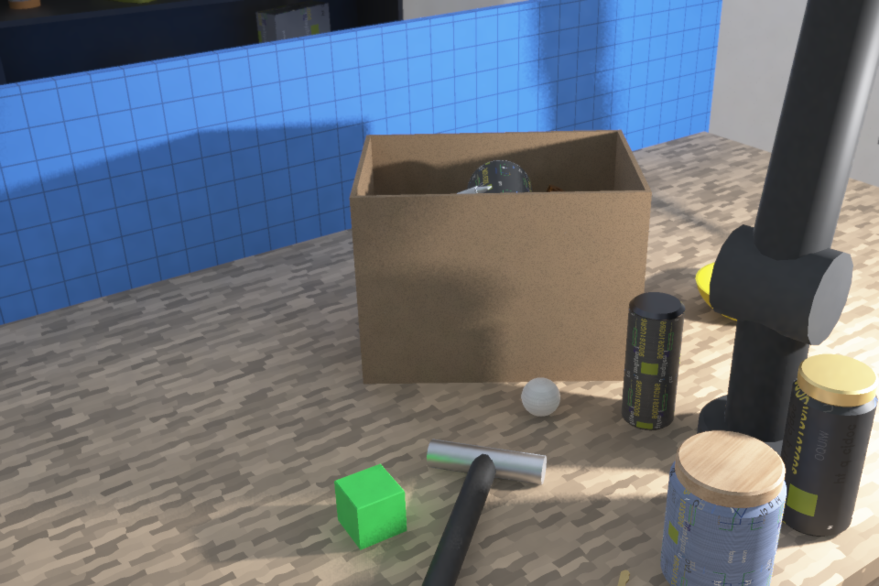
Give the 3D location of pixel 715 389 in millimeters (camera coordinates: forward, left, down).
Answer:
(1029, -296, 104)

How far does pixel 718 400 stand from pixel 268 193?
2.273 ft

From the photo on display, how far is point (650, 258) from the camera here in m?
1.321

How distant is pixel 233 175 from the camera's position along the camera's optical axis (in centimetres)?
130.2

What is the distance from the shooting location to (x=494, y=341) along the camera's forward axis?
3.379ft

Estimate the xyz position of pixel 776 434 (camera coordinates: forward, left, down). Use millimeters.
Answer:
(882, -310, 130)

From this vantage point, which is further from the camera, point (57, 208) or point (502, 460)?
point (57, 208)

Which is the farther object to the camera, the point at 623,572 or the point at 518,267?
the point at 518,267

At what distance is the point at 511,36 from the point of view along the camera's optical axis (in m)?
1.475

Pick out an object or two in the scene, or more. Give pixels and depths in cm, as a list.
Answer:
- jar [722,512]: 70.8 cm
- cube [371,506]: 80.9 cm

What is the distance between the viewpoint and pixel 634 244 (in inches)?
38.35

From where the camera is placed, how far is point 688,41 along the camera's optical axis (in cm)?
169.4

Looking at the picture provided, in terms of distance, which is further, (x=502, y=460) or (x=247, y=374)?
(x=247, y=374)

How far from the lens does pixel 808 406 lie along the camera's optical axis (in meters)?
0.773

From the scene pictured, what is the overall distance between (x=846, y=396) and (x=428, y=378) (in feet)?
1.464

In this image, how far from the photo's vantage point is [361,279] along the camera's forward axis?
99.8 cm

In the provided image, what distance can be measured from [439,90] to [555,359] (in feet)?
1.844

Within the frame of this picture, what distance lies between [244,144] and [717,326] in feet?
2.163
